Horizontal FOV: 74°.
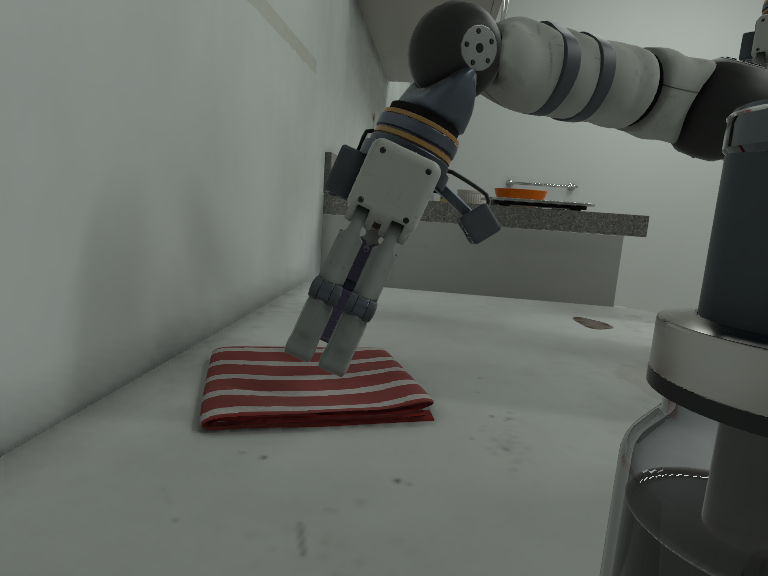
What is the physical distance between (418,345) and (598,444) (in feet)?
0.784

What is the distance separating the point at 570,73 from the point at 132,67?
32.1 cm

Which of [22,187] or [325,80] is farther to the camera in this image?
[325,80]

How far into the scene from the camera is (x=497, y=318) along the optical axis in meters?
0.717

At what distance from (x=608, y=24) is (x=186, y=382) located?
3.353 metres

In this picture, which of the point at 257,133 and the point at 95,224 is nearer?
the point at 95,224

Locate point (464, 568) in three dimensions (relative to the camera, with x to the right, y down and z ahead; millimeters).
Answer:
(34, 118, 214)

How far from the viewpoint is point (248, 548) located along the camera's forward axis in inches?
8.54

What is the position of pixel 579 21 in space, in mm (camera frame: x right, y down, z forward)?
(1141, -1556, 2967)

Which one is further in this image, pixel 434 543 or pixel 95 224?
pixel 95 224

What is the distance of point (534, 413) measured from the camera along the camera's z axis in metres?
0.385

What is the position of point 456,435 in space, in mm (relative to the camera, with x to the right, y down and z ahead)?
(48, 98, 339)

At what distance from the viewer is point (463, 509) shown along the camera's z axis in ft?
0.839

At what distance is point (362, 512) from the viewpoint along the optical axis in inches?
9.74

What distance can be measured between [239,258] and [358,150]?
0.283 m

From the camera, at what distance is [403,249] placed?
3.302 feet

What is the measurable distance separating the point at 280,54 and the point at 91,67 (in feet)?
1.317

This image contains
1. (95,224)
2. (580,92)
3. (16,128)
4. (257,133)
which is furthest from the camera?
(257,133)

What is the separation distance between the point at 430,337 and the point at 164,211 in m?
0.312

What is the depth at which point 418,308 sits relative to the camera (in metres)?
0.747

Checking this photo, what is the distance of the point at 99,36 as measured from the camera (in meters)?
0.327

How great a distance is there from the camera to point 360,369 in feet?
1.418

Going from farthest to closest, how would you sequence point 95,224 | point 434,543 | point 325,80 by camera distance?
point 325,80 → point 95,224 → point 434,543
